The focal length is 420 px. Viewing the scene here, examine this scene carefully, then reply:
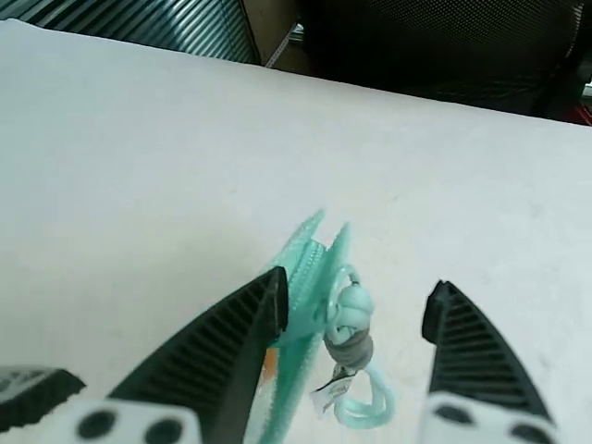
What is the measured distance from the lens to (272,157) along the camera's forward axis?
36.6 cm

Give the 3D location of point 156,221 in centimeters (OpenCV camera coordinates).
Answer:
(-11.1, 0.5, 34.7)

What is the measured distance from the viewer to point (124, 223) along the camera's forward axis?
1.147 ft

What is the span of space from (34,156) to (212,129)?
169 millimetres

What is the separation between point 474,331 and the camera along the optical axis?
0.334 feet

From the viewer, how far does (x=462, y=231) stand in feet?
1.048

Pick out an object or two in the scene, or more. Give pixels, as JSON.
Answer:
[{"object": "pouch", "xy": [304, 252]}]

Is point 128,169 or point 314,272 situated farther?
point 128,169

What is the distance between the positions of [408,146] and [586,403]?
0.219 meters

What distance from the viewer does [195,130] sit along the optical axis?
0.387 meters

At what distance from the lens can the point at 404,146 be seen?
1.174ft

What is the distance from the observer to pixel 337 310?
139mm

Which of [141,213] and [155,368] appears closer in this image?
[155,368]

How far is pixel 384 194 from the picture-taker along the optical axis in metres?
0.339

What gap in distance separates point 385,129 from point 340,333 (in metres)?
0.264

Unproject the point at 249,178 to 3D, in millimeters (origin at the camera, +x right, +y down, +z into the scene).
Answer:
(-35, -31, 358)

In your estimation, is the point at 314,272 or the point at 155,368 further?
the point at 314,272

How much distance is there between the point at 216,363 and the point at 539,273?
285mm
